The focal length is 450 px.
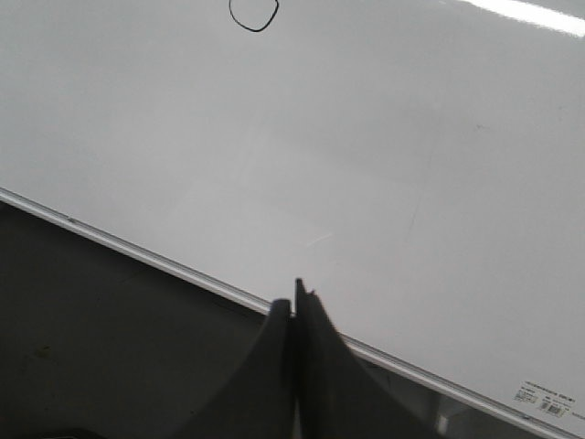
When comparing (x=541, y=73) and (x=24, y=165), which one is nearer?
(x=541, y=73)

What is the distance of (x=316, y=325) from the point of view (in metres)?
0.096

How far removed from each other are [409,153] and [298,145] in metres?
0.096

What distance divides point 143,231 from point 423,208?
11.71 inches

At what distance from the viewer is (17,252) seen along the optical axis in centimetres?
121.5

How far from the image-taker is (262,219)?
1.458 ft

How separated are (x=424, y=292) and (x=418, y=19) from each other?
236mm

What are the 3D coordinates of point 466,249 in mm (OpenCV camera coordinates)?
(154, 35, 393)

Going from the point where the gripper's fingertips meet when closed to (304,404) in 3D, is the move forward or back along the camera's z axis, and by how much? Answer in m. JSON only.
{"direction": "back", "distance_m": 0.027}

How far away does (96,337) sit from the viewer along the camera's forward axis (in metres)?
1.134

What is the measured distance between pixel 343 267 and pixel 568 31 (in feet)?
0.852

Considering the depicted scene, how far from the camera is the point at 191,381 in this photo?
109.9 centimetres

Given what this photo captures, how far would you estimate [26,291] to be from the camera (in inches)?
46.21

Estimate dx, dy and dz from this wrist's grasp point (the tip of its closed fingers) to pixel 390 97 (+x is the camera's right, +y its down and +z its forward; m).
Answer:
(0.078, -0.122, 0.247)

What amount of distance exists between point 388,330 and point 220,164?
234mm

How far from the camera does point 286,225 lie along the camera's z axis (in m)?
0.439

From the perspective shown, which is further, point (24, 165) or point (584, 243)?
point (24, 165)

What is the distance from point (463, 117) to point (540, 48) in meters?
0.067

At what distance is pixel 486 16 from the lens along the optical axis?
32.2cm

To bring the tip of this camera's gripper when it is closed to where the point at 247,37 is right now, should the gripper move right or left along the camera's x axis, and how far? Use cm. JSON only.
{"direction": "left", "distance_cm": 3.9}

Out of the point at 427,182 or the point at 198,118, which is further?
the point at 198,118

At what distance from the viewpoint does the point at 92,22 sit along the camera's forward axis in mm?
419

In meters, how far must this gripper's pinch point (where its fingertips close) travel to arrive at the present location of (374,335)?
0.364

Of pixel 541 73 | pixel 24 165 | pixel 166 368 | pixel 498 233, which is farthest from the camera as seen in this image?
pixel 166 368

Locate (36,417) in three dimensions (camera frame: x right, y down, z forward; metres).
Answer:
(-0.577, 0.474, 1.030)

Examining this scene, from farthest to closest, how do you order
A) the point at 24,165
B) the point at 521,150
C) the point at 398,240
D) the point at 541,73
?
the point at 24,165
the point at 398,240
the point at 521,150
the point at 541,73

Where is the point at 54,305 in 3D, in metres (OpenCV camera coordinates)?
(-0.603, 0.246, 1.163)
